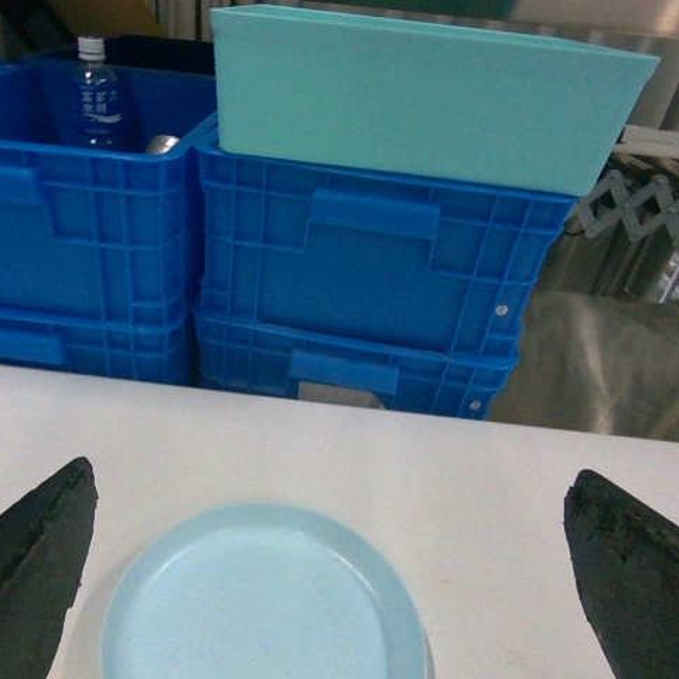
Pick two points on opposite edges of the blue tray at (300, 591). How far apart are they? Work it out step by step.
Real span ≈ 18.4 cm
Edge pixels: (113, 591), (408, 591)
Apparent span = 408 − 113 = 295 px
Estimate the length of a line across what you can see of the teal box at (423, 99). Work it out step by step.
Real span ≈ 30.4 cm
Edge pixels: (215, 73), (624, 125)
Apparent span = √((624 − 215)² + (125 − 73)²) = 412 px
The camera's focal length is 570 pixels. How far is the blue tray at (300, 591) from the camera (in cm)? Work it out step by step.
Distance = focal length × real span / apparent span = 570 × 18.4 / 295 = 35.6 cm
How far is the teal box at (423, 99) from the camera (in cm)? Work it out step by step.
Distance = focal length × real span / apparent span = 570 × 30.4 / 412 = 42.1 cm
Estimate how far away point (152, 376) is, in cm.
55.0
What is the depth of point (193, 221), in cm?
51.2
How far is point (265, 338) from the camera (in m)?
0.548
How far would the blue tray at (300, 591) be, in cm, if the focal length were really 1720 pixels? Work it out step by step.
Distance = focal length × real span / apparent span = 1720 × 18.4 / 295 = 107.3 cm
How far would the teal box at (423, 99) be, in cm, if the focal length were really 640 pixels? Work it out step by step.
Distance = focal length × real span / apparent span = 640 × 30.4 / 412 = 47.2 cm
